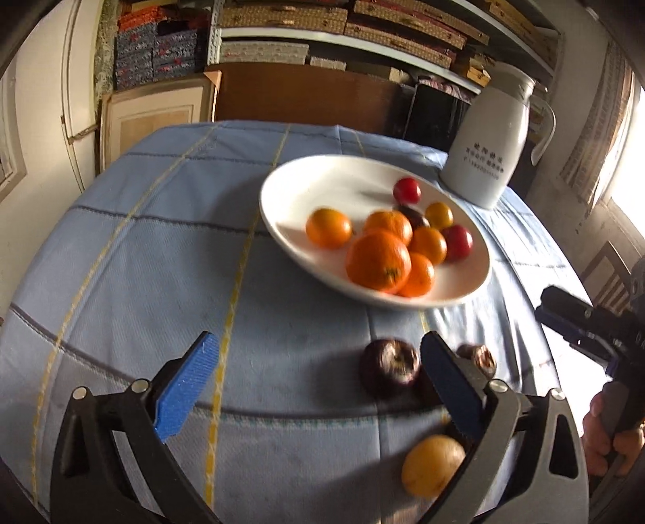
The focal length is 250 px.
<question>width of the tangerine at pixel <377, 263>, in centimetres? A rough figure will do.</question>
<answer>4 centimetres.</answer>
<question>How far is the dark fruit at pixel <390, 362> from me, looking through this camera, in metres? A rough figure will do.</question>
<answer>0.15 metres.</answer>
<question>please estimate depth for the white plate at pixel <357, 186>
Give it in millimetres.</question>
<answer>324 millimetres.</answer>
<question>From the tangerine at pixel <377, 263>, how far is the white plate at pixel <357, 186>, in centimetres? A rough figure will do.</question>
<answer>20 centimetres.</answer>
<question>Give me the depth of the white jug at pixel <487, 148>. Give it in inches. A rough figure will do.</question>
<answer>13 inches.</answer>
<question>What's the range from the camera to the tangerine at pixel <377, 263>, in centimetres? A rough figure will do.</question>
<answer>15 centimetres.</answer>
